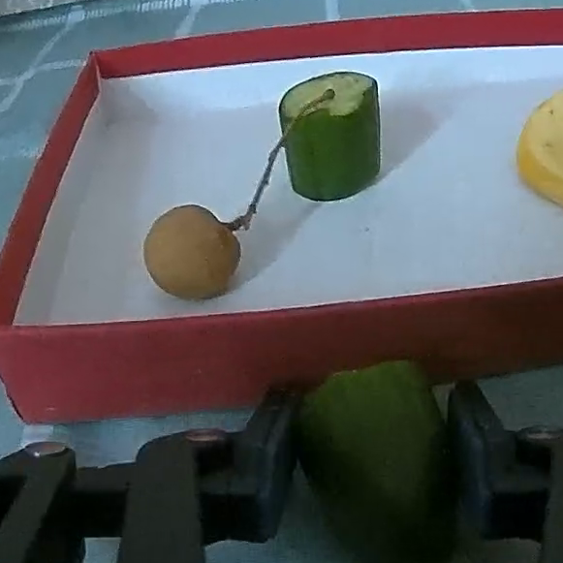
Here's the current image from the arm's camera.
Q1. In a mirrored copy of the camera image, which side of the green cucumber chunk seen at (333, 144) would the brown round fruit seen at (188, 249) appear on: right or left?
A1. right

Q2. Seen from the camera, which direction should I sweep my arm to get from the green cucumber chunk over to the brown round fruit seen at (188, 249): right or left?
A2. left

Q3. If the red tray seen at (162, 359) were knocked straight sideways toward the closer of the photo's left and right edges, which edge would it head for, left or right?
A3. left

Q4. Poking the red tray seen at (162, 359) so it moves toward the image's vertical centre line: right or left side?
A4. left

